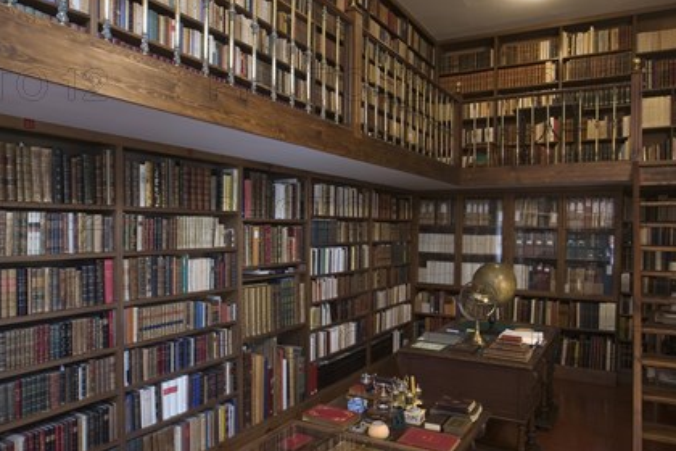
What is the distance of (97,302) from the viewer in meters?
2.60

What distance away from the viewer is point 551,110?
5184 millimetres

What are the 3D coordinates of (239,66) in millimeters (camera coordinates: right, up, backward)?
(-662, 1065, -3439)

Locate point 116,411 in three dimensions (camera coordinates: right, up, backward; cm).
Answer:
(-118, -100, -262)

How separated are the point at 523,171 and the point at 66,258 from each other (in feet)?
12.9

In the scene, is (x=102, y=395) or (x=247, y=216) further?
(x=247, y=216)

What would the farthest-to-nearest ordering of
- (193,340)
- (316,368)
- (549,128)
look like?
(549,128) > (316,368) > (193,340)

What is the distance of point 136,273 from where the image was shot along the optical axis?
9.12ft

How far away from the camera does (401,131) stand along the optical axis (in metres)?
4.14

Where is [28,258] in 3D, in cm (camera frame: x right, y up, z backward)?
(-142, -16, -233)

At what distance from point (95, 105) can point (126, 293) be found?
1144 mm

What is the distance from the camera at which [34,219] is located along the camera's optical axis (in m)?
2.38

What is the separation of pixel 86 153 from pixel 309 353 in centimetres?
230

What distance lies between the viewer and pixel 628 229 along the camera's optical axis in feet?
16.1

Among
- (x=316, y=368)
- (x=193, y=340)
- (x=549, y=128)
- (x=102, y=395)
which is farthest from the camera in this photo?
(x=549, y=128)

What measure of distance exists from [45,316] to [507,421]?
2.69 metres

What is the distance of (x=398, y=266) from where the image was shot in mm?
5654

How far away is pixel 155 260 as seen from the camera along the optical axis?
2.90 meters

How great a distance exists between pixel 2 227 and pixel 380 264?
3560mm

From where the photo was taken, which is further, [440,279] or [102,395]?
[440,279]

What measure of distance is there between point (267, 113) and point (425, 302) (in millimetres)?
3986

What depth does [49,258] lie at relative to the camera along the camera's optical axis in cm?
240
